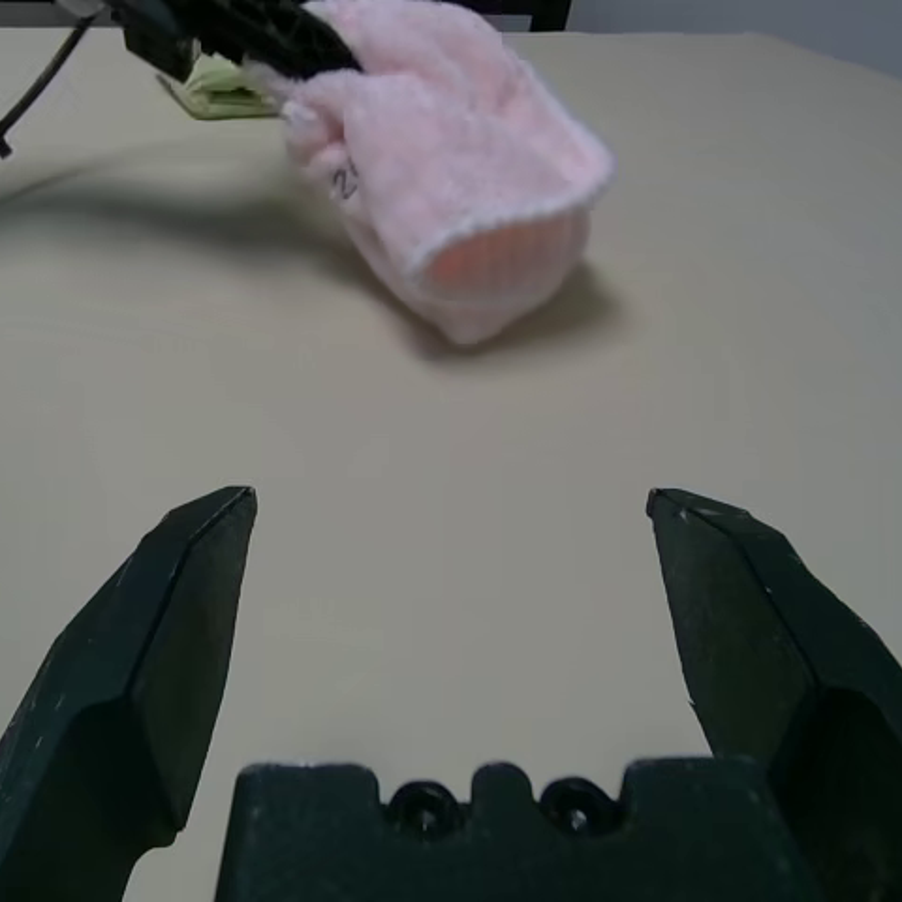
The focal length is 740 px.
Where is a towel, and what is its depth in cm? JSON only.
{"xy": [457, 170], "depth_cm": 28.8}
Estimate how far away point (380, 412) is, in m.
0.27
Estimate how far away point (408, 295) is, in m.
0.31
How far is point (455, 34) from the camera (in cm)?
32.0
